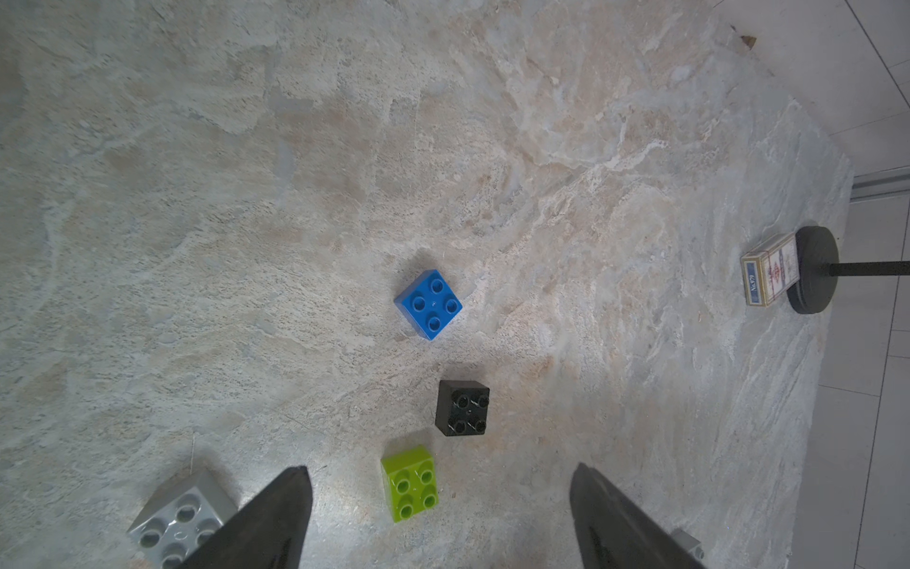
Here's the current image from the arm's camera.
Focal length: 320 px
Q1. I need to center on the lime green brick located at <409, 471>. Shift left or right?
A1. left

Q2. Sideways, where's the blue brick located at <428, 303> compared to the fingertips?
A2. left: 0.9 cm

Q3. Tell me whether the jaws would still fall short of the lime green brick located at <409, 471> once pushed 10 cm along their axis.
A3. no

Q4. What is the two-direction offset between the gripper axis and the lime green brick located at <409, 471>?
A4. left: 2.0 cm; down: 9.3 cm

